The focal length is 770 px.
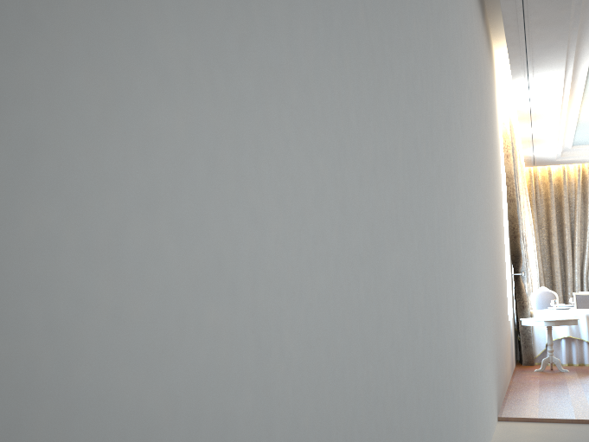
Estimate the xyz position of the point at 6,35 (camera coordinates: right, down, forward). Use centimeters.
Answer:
(-27, -18, 73)

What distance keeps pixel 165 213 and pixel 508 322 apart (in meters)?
10.3

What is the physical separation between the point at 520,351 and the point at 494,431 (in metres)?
5.99

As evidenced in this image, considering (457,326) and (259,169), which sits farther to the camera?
(457,326)

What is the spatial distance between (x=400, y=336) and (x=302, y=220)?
45.9 inches

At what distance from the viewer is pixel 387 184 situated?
2.54 metres

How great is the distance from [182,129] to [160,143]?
8 centimetres

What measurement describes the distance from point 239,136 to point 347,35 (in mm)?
914

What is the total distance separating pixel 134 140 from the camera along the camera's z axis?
0.95 meters

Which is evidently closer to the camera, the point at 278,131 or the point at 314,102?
the point at 278,131

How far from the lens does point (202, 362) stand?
1.11 m

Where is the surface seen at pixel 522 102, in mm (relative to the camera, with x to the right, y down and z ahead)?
(3516, -1825, 11815)

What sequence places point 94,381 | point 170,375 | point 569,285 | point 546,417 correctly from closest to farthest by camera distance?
1. point 94,381
2. point 170,375
3. point 546,417
4. point 569,285

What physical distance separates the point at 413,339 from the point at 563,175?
16.3 meters

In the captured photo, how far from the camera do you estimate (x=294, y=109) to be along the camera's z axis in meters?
1.60

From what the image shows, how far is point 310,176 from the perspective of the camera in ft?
5.55

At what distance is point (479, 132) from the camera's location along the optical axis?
6.95 meters

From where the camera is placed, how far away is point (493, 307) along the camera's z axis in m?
7.59

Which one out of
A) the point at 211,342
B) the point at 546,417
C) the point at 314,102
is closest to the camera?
the point at 211,342

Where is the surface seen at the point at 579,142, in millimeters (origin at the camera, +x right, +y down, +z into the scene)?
(6172, -1703, 16605)

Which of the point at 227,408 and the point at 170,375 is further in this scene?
the point at 227,408

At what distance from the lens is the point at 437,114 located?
3968 mm

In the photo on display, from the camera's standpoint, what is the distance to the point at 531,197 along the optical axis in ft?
59.6
